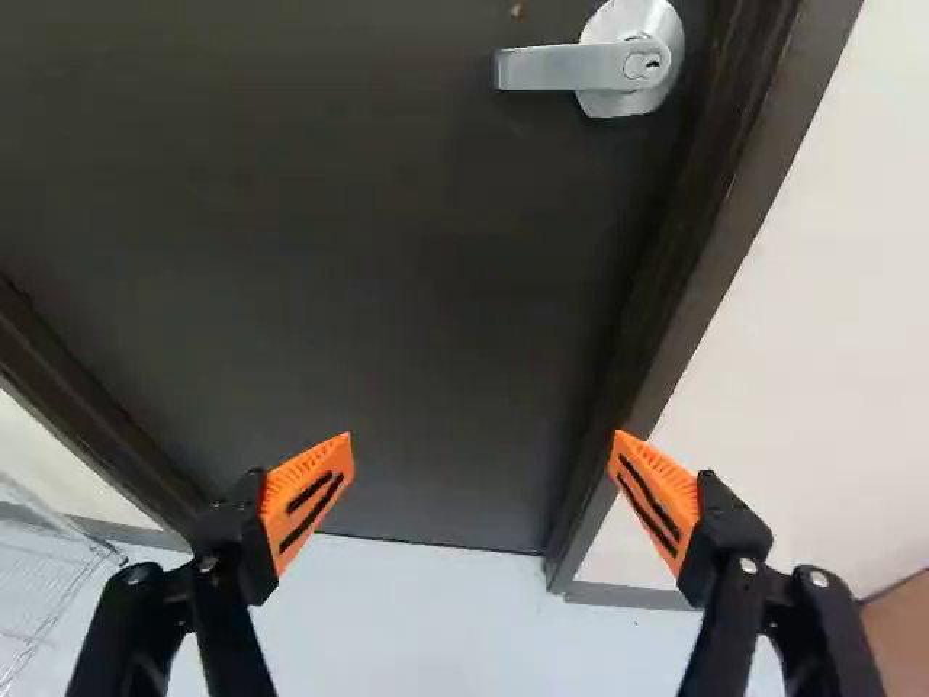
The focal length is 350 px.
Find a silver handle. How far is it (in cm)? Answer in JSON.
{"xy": [624, 66], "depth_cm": 23.0}
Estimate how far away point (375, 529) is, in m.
0.84
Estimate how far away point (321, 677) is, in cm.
67.3
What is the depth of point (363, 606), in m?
0.77
